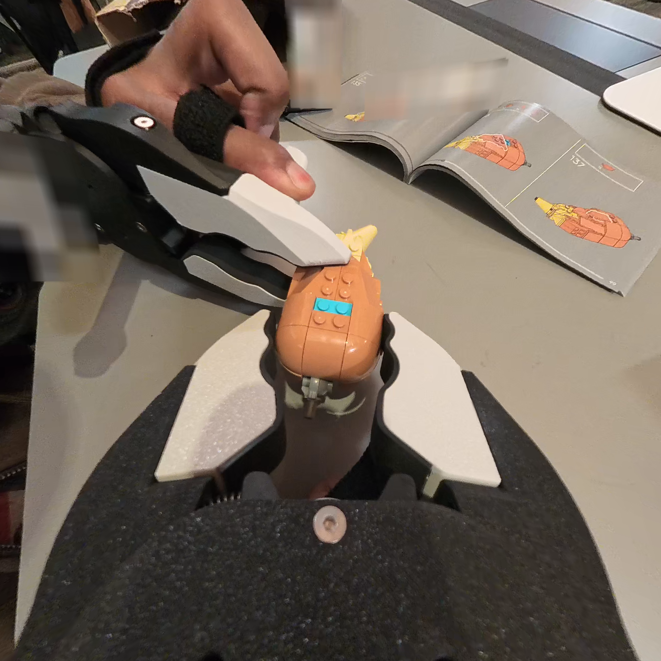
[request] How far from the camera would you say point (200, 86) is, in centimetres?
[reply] Approximately 13.5 cm.
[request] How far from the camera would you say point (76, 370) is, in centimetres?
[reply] Approximately 19.5 cm.
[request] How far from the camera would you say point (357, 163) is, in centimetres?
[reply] Approximately 27.3 cm.
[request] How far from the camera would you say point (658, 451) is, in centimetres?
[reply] Approximately 14.4 cm.
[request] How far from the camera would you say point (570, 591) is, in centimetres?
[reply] Approximately 4.6 cm.
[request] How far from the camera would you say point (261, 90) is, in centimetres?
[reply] Approximately 12.7 cm.
